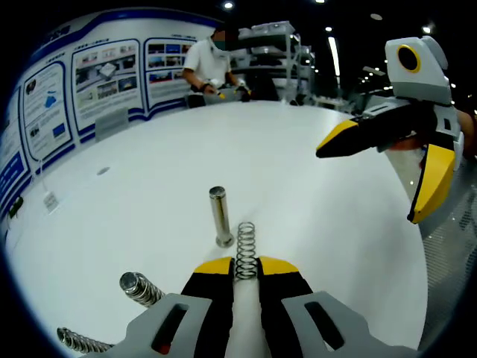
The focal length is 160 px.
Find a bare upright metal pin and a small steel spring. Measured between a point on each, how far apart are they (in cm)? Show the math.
Bare upright metal pin: pixel (218, 216), depth ≈ 11.5 cm
Small steel spring: pixel (245, 248), depth ≈ 13.0 cm
Difference in the image plane ≈ 3.9 cm
Depth difference = 13.0 - 11.5 = 1.5 cm
Distance = √(difference in the image plane² + depth difference²) = √(3.9² + 1.5²) = 4.2 cm
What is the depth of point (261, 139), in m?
0.37
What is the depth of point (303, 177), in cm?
22.8
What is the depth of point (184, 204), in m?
0.18
